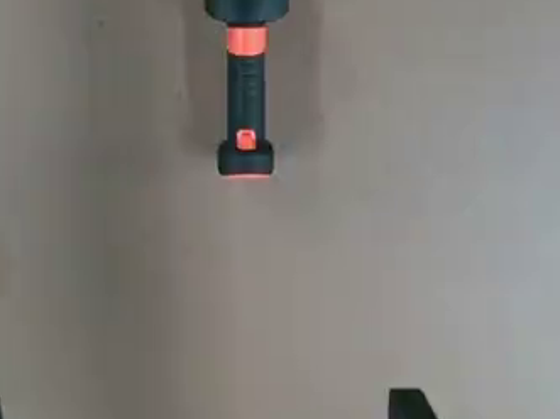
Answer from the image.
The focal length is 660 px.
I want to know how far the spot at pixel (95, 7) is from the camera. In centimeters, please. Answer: 56.6 cm.
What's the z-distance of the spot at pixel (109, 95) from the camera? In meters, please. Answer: 0.586 m.
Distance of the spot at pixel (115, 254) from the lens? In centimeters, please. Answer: 62.0 cm.
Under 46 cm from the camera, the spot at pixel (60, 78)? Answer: No.
